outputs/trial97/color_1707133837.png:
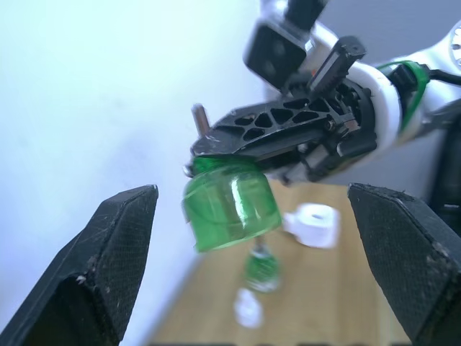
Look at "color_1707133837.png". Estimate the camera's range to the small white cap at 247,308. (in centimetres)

35.2

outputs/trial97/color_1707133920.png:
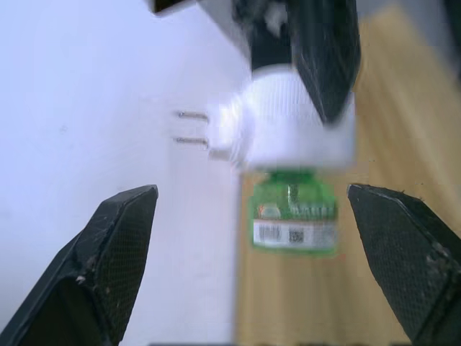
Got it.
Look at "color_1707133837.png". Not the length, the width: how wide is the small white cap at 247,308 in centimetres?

3.5

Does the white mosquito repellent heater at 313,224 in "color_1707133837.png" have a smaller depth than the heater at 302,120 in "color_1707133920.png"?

no

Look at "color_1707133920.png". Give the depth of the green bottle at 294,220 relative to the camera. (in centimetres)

10.8

